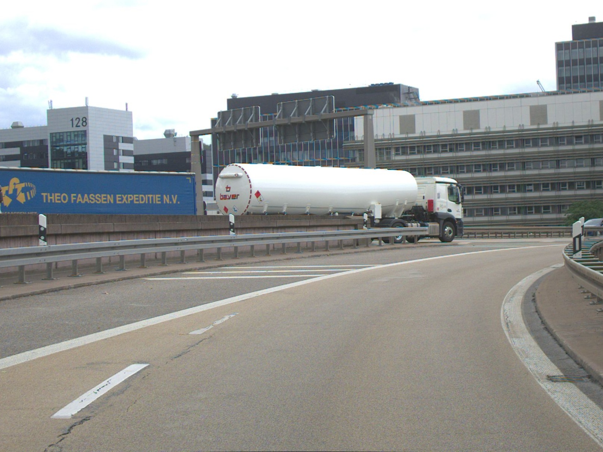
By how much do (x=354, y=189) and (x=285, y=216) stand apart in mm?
9795

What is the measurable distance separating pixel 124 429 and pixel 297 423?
123 cm

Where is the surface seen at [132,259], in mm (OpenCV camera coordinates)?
(-3682, 721, 28068)

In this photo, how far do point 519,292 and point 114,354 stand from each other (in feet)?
40.7

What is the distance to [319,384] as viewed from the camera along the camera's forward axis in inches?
444

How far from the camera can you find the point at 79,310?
18352 mm

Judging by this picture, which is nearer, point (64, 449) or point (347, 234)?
point (64, 449)

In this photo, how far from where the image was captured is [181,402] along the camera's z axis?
10.1m

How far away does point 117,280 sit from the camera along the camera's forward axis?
80.8ft

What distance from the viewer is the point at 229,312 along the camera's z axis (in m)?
18.4

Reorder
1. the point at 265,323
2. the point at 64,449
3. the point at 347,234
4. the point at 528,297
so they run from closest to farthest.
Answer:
the point at 64,449 < the point at 265,323 < the point at 528,297 < the point at 347,234

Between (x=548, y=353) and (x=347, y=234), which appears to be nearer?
(x=548, y=353)

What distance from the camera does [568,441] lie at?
8609 millimetres

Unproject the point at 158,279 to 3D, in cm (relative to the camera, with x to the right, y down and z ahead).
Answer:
(-287, 107, 2588)

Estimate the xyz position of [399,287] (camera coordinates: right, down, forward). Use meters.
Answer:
(1.91, 1.18, 25.14)

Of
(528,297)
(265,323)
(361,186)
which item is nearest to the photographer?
(265,323)

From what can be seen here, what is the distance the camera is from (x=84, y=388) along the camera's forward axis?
35.4 ft

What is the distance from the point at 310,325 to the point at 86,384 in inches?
237

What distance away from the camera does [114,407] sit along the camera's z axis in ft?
32.2

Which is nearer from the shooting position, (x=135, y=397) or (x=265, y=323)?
(x=135, y=397)

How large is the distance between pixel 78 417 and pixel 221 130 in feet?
232

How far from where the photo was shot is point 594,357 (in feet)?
42.0

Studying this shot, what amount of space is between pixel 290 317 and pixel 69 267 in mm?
10392
